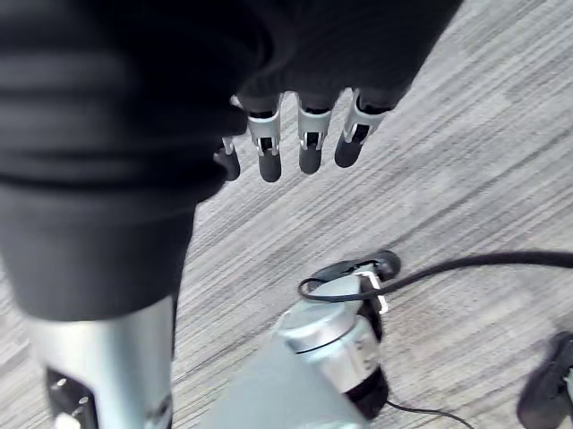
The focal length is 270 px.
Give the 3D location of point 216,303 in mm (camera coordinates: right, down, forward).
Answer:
(-131, 169, 568)

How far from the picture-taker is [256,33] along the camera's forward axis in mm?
50

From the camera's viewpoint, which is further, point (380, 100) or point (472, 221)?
point (472, 221)

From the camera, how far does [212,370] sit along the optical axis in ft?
1.846

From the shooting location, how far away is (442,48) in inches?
18.96

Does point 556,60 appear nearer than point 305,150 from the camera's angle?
No

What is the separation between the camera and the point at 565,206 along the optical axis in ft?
1.392

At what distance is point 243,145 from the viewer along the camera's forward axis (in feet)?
1.877

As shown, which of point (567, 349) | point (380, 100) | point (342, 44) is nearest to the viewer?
point (342, 44)

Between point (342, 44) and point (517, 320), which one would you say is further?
point (517, 320)

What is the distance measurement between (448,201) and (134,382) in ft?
1.727

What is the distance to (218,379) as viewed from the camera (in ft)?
1.831

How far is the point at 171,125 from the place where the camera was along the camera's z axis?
0.147ft

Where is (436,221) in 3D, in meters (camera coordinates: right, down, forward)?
(0.274, -0.003, 0.472)

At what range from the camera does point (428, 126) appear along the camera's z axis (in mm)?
481

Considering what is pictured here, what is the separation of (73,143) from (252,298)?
53.4cm

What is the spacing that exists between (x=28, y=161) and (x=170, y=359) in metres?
0.058

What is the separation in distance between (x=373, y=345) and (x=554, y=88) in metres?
0.516

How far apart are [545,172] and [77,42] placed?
0.610 meters

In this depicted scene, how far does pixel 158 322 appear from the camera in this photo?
65 millimetres

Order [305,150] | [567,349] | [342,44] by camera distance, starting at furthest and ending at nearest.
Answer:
[567,349] → [305,150] → [342,44]

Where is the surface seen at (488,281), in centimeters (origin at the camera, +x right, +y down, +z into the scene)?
(34.8, 9.7, 44.8)

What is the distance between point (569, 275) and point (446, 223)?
197mm
